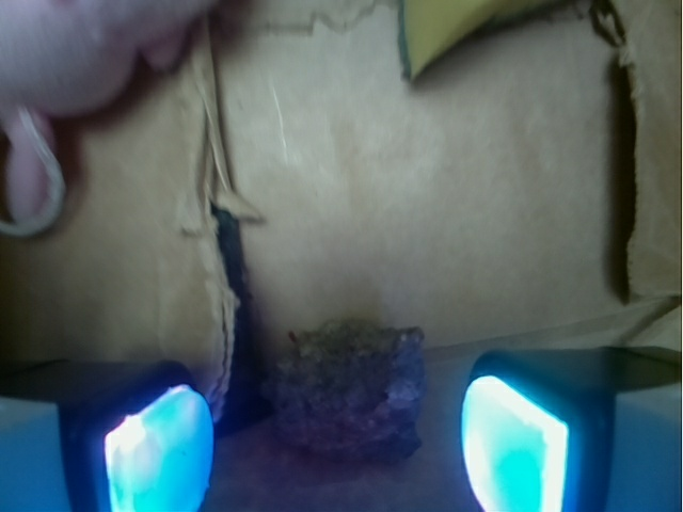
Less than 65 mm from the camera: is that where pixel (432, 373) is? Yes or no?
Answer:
No
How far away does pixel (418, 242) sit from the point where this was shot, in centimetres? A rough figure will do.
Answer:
9 cm
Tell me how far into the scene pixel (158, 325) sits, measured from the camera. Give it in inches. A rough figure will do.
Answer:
4 in
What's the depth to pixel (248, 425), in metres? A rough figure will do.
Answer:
0.09 m
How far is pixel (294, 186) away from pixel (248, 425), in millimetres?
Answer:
65 mm
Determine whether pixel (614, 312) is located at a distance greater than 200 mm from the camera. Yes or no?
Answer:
No
